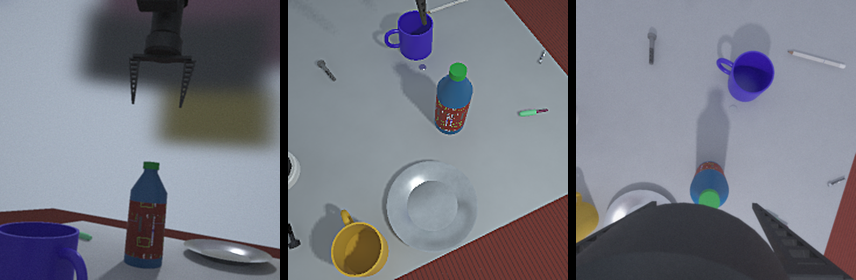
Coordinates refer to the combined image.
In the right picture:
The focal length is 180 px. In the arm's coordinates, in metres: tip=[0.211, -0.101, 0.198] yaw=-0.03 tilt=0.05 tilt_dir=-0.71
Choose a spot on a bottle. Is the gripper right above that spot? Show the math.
Bottle: pixel (709, 185)
Going straight down, the gripper lands at: (708, 160)
Gap right in the picture ≈ 0.004 m
Gap up in the picture ≈ -0.018 m
Picture right, in the arm's axes = (cos(yaw), sin(yaw)) = (cos(-0.03), sin(-0.03)) = (1.000, -0.030)
Picture up, in the arm's axes = (-sin(yaw), cos(yaw)) = (0.030, 1.000)
Move = gap right × picture right + gap up × picture up = 0.004 × (1.000, -0.030) + (-0.018) × (0.030, 1.000) = (0.003, -0.018) m
Goal = tip + move = (0.211, -0.101) + (0.003, -0.018) = (0.214, -0.119) m
Length of the move = √(0.003² + (-0.018)²) = 0.018 m
Lined up (within 0.02 m)? 0.018 < 0.02, so yes
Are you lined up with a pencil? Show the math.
Pencil: pixel (817, 59)
Going straight down, the gripper lands at: (708, 160)
Gap right in the picture ≈ 0.256 m
Gap up in the picture ≈ 0.244 m
Picture right, in the arm's axes = (cos(yaw), sin(yaw)) = (cos(-0.03), sin(-0.03)) = (1.000, -0.030)
Picture up, in the arm's axes = (-sin(yaw), cos(yaw)) = (0.030, 1.000)
Move = gap right × picture right + gap up × picture up = 0.256 × (1.000, -0.030) + 0.244 × (0.030, 1.000) = (0.263, 0.236) m
Goal = tip + move = (0.211, -0.101) + (0.263, 0.236) = (0.474, 0.135) m
Length of the move = √(0.263² + 0.236²) = 0.353 m
Lined up (within 0.02 m)? 0.353 ≥ 0.02, so no
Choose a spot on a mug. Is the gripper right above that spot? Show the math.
Mug: pixel (748, 75)
Going straight down, the gripper lands at: (708, 160)
Gap right in the picture ≈ 0.092 m
Gap up in the picture ≈ 0.204 m
Picture right, in the arm's axes = (cos(yaw), sin(yaw)) = (cos(-0.03), sin(-0.03)) = (1.000, -0.030)
Picture up, in the arm's axes = (-sin(yaw), cos(yaw)) = (0.030, 1.000)
Move = gap right × picture right + gap up × picture up = 0.092 × (1.000, -0.030) + 0.204 × (0.030, 1.000) = (0.098, 0.201) m
Goal = tip + move = (0.211, -0.101) + (0.098, 0.201) = (0.309, 0.100) m
Length of the move = √(0.098² + 0.201²) = 0.224 m
Lined up (within 0.02 m)? 0.224 ≥ 0.02, so no
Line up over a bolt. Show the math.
Bolt: pixel (651, 46)
Going straight down, the gripper lands at: (708, 160)
Gap right in the picture ≈ -0.132 m
Gap up in the picture ≈ 0.258 m
Picture right, in the arm's axes = (cos(yaw), sin(yaw)) = (cos(-0.03), sin(-0.03)) = (1.000, -0.030)
Picture up, in the arm's axes = (-sin(yaw), cos(yaw)) = (0.030, 1.000)
Move = gap right × picture right + gap up × picture up = -0.132 × (1.000, -0.030) + 0.258 × (0.030, 1.000) = (-0.124, 0.262) m
Goal = tip + move = (0.211, -0.101) + (-0.124, 0.262) = (0.087, 0.161) m
Length of the move = √((-0.124)² + 0.262²) = 0.290 m
Lined up already (within 0.02 m)? 0.290 ≥ 0.02, so no
